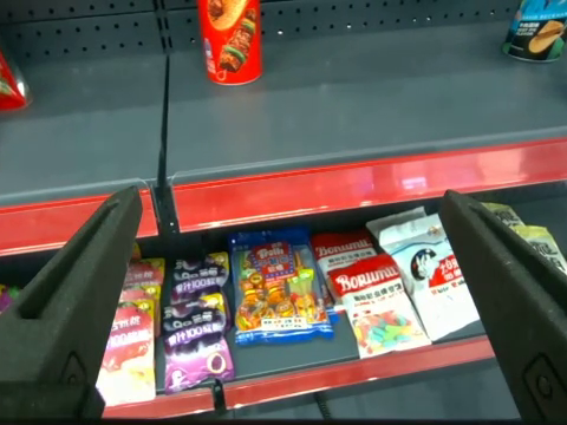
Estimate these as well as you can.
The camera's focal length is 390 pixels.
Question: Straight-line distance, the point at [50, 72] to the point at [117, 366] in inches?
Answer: 17.3

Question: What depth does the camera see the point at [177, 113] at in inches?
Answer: 15.7

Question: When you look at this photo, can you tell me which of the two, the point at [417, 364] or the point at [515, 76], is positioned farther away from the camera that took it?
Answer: point at [417, 364]

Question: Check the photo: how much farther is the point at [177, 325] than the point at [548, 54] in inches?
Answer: 6.5

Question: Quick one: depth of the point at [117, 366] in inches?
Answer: 23.2

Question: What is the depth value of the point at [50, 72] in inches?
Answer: 19.1

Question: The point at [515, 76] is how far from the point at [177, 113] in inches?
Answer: 15.1

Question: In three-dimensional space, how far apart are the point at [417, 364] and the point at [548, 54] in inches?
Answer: 19.1

